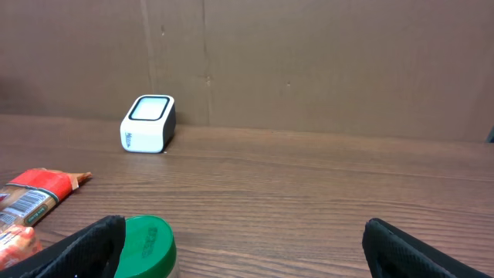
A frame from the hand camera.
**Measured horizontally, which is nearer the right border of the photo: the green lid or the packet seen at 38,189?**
The green lid.

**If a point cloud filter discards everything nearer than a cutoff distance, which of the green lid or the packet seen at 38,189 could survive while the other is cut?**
The packet.

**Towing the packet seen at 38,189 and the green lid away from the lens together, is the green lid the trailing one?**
Yes.

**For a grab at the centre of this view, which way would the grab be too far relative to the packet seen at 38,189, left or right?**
Right.

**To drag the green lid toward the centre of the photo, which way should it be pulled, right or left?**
Right.

